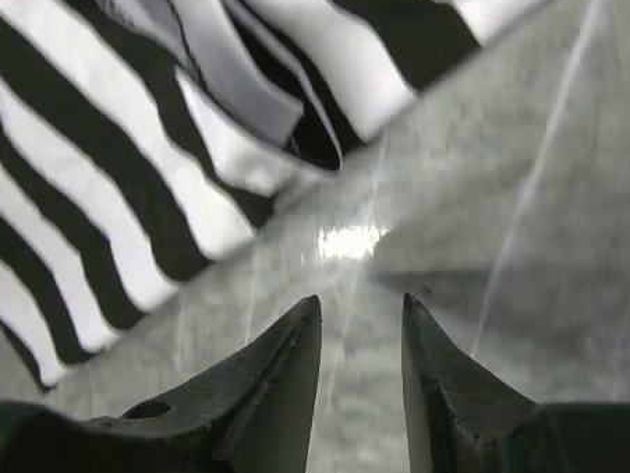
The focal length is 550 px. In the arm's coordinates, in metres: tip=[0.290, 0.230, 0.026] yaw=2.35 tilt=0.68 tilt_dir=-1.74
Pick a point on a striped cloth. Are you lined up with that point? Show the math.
Striped cloth: at (142, 80)
Spot straight below the gripper: (385, 291)
Offset right in the image ≈ -0.060 m
Offset up in the image ≈ 0.060 m
Image right, in the arm's axes = (cos(yaw), sin(yaw)) = (cos(2.35), sin(2.35)) = (-0.703, 0.711)
Image up, in the arm's axes = (-sin(yaw), cos(yaw)) = (-0.711, -0.703)
Move = offset right × image right + offset up × image up = -0.060 × (-0.703, 0.711) + 0.060 × (-0.711, -0.703) = (0.000, -0.085) m
Goal = tip + move = (0.290, 0.230) + (0.000, -0.085) = (0.290, 0.145) m
Distance to move = √(0.000² + (-0.085)²) = 0.085 m
Lined up (within 0.02 m)? 0.085 ≥ 0.02, so no
